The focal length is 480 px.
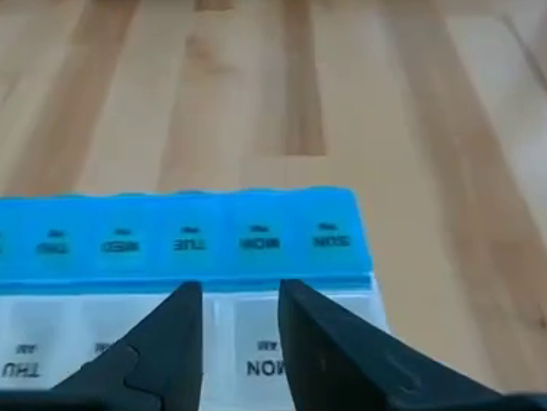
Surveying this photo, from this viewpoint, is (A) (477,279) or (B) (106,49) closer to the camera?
(A) (477,279)

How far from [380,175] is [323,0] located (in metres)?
0.188

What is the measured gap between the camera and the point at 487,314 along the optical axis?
0.673ft

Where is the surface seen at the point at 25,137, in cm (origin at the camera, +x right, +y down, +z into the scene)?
(-14.7, -4.1, 26.5)

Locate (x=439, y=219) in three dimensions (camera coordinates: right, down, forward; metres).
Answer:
(0.077, 0.007, 0.238)

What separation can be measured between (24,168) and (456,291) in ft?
0.740

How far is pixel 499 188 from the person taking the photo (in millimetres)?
253

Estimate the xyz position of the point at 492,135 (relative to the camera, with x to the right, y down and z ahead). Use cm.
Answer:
(11.7, -3.8, 28.0)

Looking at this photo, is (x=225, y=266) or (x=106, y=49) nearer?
(x=225, y=266)

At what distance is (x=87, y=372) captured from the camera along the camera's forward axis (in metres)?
0.062

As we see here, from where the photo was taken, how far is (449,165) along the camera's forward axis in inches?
10.36

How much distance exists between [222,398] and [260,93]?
0.203 metres

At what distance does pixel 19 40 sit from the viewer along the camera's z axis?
13.19 inches

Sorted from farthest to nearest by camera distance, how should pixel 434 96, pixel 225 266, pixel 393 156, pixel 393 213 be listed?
pixel 434 96 > pixel 393 156 > pixel 393 213 > pixel 225 266

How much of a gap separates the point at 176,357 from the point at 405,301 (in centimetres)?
15.6

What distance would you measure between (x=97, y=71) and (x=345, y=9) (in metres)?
0.189

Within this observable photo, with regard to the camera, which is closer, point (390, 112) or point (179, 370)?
point (179, 370)

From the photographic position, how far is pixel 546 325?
0.204 meters

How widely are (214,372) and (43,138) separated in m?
0.190

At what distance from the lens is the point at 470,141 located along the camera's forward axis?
275mm

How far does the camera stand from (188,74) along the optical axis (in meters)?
0.310

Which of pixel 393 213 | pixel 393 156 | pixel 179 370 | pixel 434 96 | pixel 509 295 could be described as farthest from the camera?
pixel 434 96

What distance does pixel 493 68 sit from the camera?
0.323 metres
